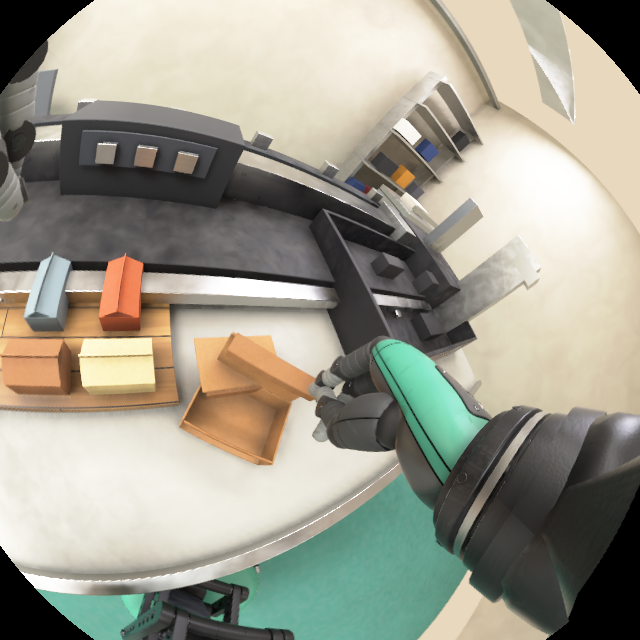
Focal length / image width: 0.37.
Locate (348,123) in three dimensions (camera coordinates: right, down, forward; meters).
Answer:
(0.310, -2.139, 1.931)

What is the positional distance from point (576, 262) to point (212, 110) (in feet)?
12.545

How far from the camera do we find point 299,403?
400 mm

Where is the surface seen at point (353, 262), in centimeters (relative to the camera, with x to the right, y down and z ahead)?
(7.5, -12.8, 51.2)

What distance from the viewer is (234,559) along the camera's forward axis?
17.5cm

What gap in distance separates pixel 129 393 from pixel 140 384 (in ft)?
0.138

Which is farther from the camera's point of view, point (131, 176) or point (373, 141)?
point (373, 141)

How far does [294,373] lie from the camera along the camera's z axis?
0.260 meters

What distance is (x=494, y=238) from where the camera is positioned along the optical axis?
206.0 centimetres

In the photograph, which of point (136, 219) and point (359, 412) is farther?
point (136, 219)

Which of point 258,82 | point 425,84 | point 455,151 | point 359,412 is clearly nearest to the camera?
point 359,412

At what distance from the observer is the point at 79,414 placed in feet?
0.577

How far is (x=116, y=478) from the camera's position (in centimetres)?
16.9

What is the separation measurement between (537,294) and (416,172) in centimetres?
223.8

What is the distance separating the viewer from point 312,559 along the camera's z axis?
75.9 centimetres

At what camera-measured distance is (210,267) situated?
1.196 feet

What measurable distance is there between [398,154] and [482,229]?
145.1cm

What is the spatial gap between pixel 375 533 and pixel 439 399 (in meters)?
1.623

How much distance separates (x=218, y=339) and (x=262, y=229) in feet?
0.996

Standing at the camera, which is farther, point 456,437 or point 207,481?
point 207,481

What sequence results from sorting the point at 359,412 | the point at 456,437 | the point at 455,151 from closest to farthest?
1. the point at 456,437
2. the point at 359,412
3. the point at 455,151

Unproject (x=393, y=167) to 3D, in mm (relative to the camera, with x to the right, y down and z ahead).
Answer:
(807, -1674, 2130)

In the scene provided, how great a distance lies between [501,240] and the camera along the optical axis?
78.61 inches
